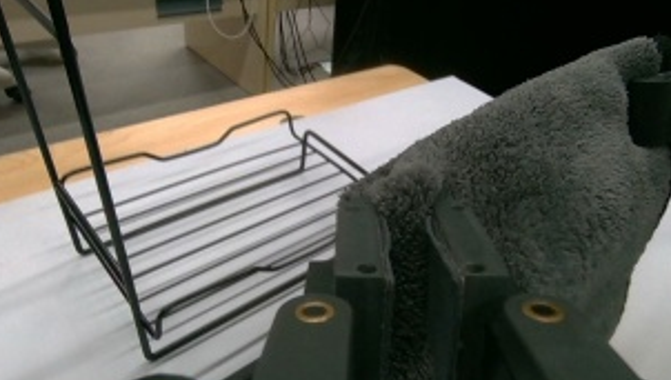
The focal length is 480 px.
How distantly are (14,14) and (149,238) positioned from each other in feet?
3.896

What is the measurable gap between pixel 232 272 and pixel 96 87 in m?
1.697

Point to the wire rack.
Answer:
(216,234)

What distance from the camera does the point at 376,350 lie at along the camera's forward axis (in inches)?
3.13

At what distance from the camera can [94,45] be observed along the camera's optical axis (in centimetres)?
204.5

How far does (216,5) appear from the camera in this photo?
156.2 cm

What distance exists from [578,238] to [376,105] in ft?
1.512

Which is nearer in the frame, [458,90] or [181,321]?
[181,321]

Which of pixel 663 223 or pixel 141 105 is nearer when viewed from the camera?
pixel 663 223

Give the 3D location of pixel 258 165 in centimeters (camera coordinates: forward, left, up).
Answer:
(45.4, 7.1, 2.2)

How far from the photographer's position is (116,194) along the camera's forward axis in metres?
0.396

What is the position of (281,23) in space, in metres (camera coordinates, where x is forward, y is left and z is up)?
(1.758, 0.193, 0.596)

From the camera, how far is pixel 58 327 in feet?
0.958

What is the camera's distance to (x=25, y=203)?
1.243 feet

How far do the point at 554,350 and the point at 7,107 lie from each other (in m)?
1.895

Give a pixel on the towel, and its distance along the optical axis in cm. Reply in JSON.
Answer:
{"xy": [534, 196], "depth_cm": 13.4}

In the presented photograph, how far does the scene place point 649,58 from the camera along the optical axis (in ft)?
0.530

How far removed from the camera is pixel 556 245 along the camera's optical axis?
14.0 centimetres

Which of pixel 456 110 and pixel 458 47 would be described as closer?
pixel 456 110
